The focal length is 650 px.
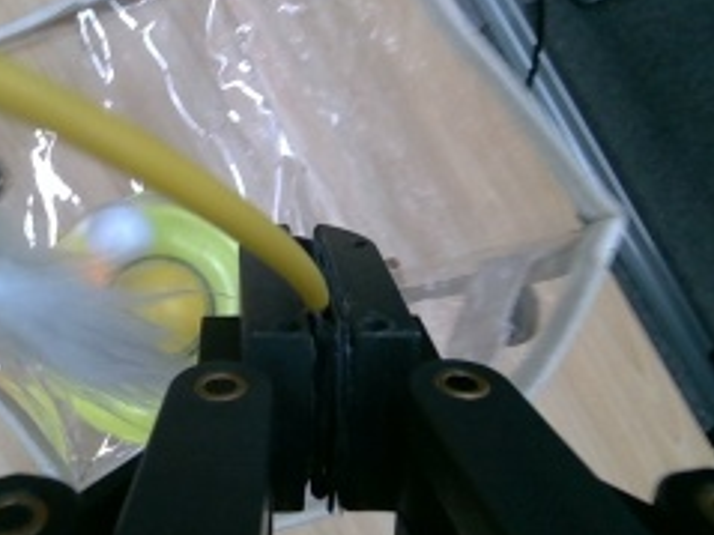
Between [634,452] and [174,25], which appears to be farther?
[634,452]

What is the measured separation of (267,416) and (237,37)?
1.199 feet

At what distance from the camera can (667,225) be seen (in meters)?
1.397

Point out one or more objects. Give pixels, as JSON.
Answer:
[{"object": "yellow cord", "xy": [52, 106]}]

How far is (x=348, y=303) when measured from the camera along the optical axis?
87mm

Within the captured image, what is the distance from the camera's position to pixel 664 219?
139.5 cm

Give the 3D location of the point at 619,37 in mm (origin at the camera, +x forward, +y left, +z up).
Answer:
(1414, -532, 476)

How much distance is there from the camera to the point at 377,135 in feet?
1.383

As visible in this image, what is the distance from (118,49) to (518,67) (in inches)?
42.63

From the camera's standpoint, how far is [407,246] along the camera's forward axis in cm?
42.2

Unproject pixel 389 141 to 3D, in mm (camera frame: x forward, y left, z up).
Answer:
(424, -19, 81)

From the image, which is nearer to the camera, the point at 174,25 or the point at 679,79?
the point at 174,25

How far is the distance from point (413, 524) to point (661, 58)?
1578mm

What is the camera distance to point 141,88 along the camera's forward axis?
362 millimetres

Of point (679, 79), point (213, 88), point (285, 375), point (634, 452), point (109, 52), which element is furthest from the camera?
point (679, 79)

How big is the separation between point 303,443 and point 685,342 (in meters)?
1.449

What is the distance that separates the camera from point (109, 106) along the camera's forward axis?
0.353 m

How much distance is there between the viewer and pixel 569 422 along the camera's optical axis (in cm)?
45.7
